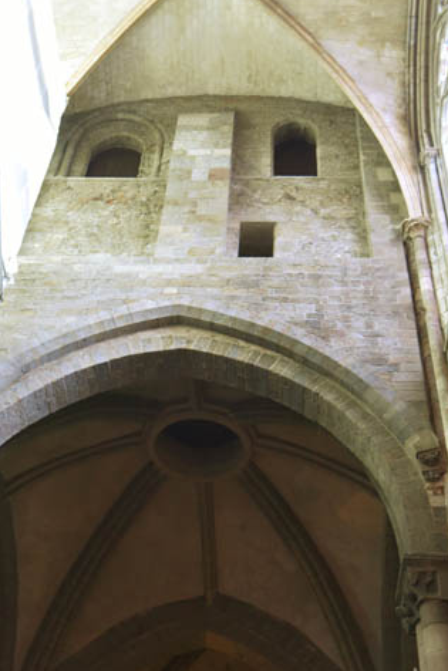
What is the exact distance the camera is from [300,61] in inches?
534

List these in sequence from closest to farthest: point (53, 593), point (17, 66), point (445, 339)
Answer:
point (445, 339) < point (17, 66) < point (53, 593)

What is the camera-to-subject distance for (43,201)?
39.1 feet

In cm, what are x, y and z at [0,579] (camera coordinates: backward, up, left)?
(-1203, -302, 277)

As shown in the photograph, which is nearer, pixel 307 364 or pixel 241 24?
pixel 307 364

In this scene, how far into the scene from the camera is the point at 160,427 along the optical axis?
40.8 ft

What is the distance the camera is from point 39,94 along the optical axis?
1146cm

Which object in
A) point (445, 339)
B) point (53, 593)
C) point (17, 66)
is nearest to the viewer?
point (445, 339)

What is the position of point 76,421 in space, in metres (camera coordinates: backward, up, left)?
(-12.26, -1.07, 1.85)

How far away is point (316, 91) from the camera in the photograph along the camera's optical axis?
13700mm

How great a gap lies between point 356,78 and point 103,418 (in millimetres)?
5215

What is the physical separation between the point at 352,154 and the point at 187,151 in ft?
6.88

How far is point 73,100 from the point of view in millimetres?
13838

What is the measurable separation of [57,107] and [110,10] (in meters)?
1.84

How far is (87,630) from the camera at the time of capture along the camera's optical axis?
12.6 meters

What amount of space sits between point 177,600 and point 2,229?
583 cm

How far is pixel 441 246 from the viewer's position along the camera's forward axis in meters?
9.95

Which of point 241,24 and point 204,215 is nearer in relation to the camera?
point 204,215

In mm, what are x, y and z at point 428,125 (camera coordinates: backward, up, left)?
(-11375, 2349, -2298)

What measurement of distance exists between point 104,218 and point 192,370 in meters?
2.73

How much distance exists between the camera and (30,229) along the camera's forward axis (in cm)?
1126

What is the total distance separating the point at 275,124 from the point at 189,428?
4226 mm

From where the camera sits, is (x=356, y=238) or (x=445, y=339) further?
(x=356, y=238)
